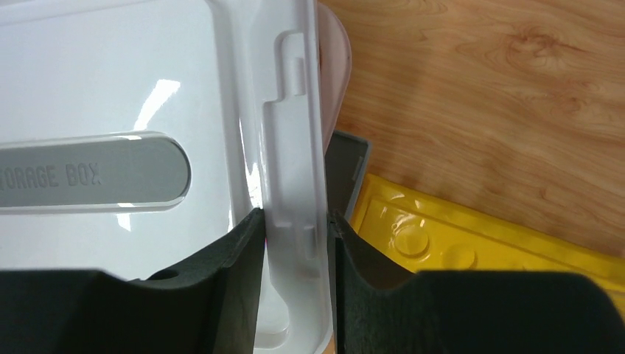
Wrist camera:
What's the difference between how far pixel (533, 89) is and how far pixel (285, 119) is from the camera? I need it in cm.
about 13.1 centimetres
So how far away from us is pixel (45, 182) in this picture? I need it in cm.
about 16.3 centimetres
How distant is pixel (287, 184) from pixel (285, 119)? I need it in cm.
about 2.7 centimetres
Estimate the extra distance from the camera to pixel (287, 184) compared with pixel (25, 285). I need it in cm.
about 10.1 centimetres
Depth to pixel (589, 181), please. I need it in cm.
about 26.4 centimetres
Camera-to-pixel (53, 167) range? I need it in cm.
about 16.1 centimetres
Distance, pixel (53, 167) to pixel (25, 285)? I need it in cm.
about 16.4 centimetres
